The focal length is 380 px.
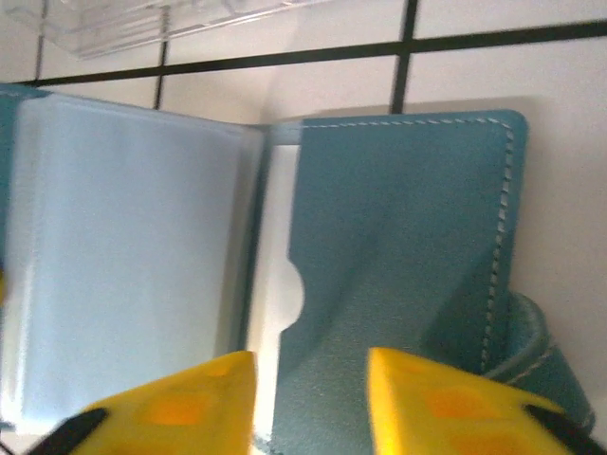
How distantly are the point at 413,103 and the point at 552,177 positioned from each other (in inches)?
1.52

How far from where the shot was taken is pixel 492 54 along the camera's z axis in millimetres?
91

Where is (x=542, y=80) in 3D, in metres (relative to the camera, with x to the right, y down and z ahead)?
(0.055, -0.035, 0.086)

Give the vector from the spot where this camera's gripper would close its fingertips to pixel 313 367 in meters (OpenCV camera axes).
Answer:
(0.001, 0.004, 0.013)

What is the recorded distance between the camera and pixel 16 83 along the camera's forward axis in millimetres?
210

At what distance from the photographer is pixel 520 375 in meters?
0.080

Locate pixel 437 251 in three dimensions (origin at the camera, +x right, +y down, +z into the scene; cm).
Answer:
(3.3, 0.5, 9.1)

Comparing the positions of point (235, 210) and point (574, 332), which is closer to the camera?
point (574, 332)

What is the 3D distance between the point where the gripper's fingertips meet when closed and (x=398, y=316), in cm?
2.6

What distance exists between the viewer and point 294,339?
10.9 cm

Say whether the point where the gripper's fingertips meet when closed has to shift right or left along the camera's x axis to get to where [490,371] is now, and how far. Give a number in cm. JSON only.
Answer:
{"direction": "right", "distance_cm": 4.0}

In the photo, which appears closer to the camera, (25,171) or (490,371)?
(490,371)

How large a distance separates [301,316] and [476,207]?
5.5cm

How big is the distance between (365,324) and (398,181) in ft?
0.126

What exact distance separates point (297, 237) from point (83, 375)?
2.91 inches

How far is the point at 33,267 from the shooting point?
0.337ft

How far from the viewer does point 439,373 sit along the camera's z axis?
0.245 feet

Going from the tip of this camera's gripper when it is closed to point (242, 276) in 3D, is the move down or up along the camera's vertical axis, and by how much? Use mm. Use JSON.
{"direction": "up", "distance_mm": 20}

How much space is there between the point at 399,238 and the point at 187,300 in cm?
6.5

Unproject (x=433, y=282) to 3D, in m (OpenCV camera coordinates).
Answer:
(0.032, 0.012, 0.091)

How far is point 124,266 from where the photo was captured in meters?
0.109

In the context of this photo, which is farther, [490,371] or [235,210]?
[235,210]

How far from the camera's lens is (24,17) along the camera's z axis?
0.207 metres

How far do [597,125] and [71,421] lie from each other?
0.118 m

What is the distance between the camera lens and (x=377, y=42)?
0.106m
